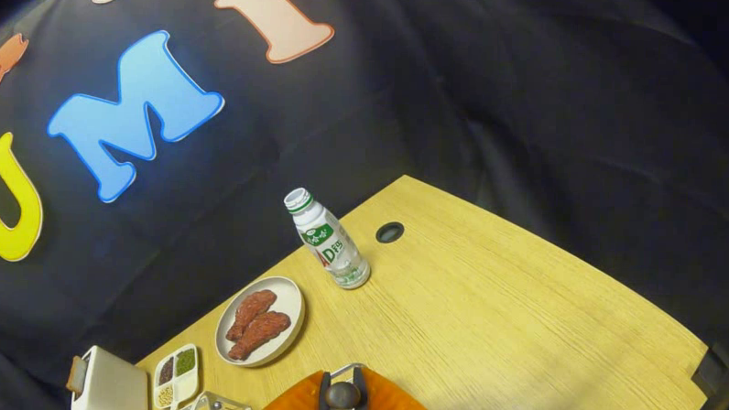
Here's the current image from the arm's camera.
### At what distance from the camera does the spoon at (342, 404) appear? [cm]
9.0 cm.

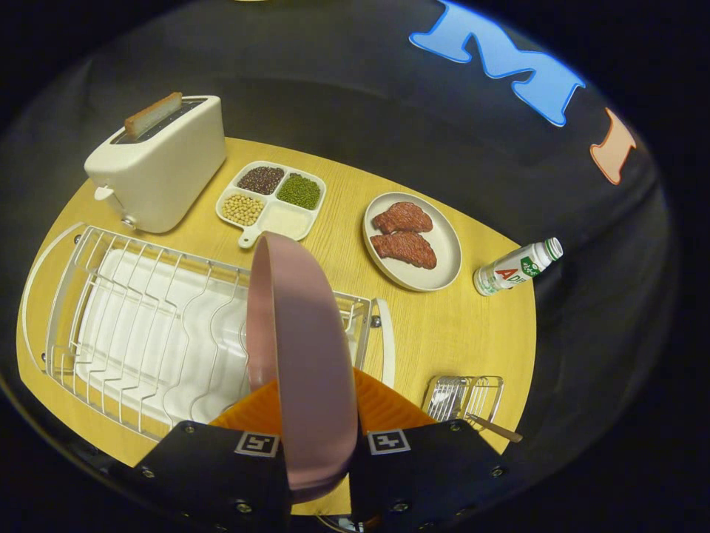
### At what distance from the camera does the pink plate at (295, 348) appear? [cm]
7.5 cm.

